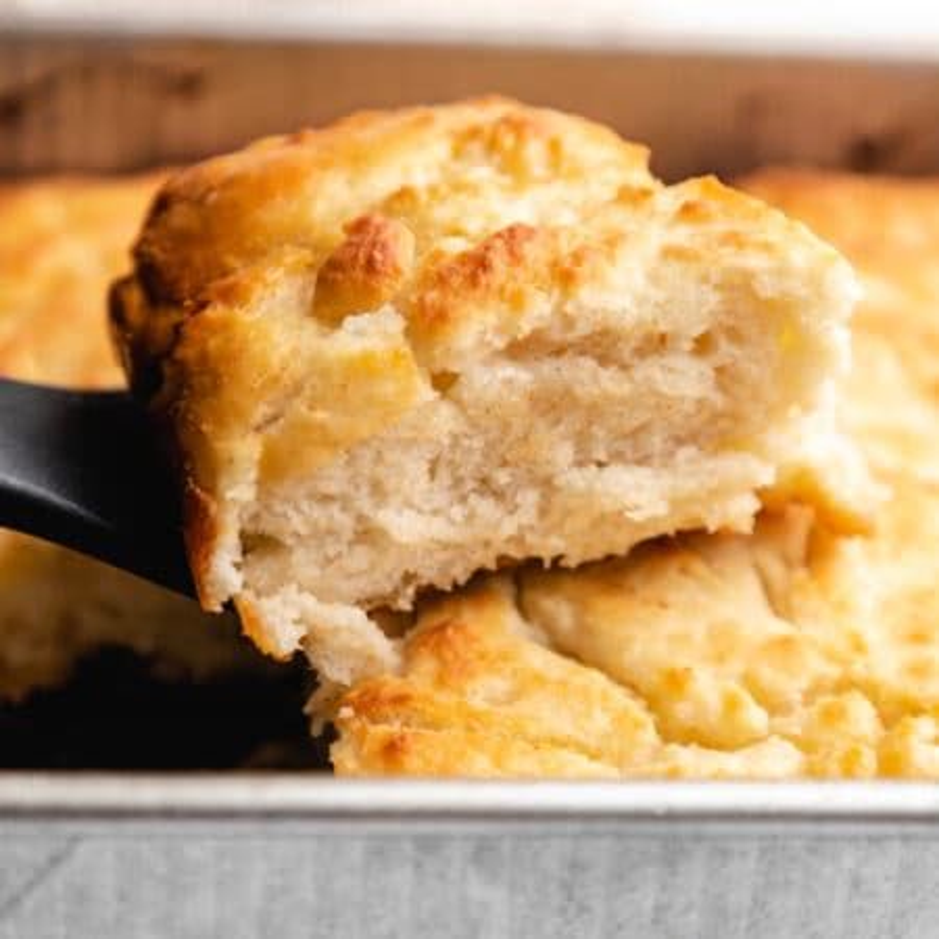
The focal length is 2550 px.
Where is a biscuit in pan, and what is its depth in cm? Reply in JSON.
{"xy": [470, 362], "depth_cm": 27.3}
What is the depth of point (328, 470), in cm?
27.4
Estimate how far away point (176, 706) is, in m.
0.331
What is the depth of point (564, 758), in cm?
26.4
